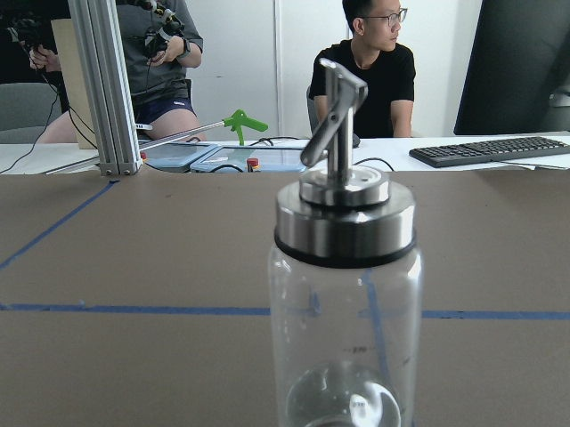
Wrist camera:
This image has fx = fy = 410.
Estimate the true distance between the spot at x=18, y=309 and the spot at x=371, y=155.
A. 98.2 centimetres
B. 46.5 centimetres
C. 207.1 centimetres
A. 98.2 centimetres
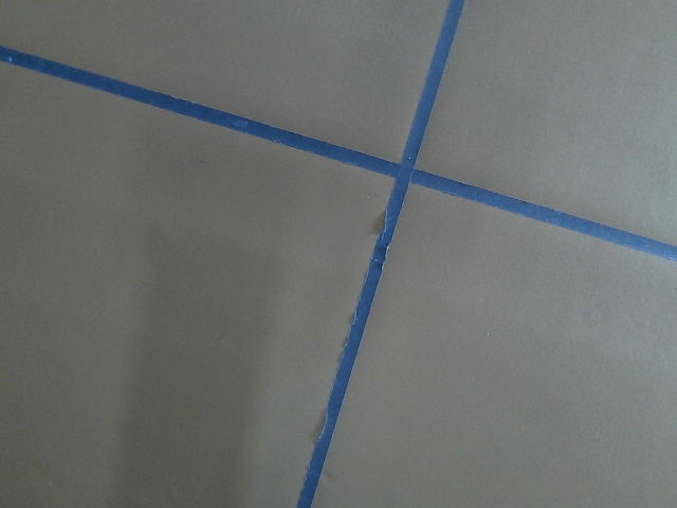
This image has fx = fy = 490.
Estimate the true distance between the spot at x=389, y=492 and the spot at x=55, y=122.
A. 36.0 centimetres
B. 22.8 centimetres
A. 36.0 centimetres
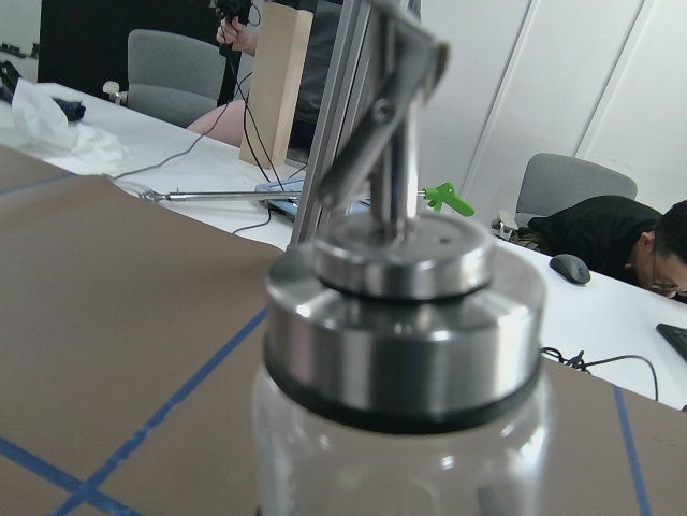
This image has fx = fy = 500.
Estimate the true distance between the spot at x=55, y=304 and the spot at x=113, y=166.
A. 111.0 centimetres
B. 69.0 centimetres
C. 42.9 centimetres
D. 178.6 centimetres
B. 69.0 centimetres
